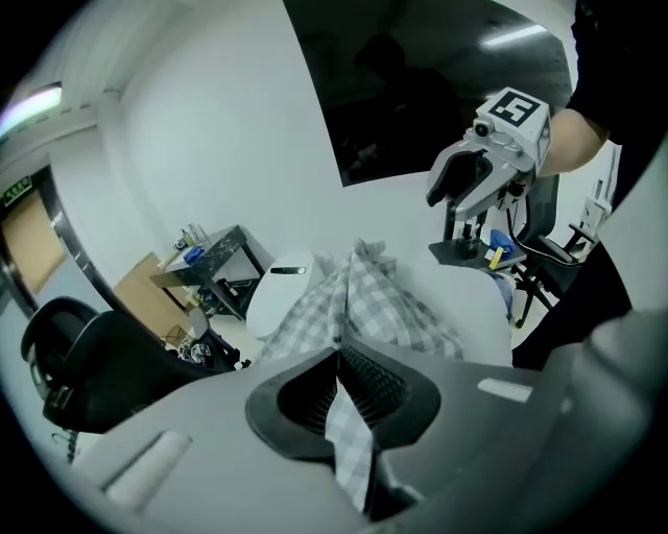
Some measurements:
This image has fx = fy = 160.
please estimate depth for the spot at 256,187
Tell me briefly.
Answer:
Looks like 908 millimetres.
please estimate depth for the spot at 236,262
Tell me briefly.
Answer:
Looks like 1328 millimetres.
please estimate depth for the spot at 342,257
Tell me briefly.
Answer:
Looks like 1203 millimetres.
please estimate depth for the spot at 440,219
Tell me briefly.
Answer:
Looks like 933 millimetres.
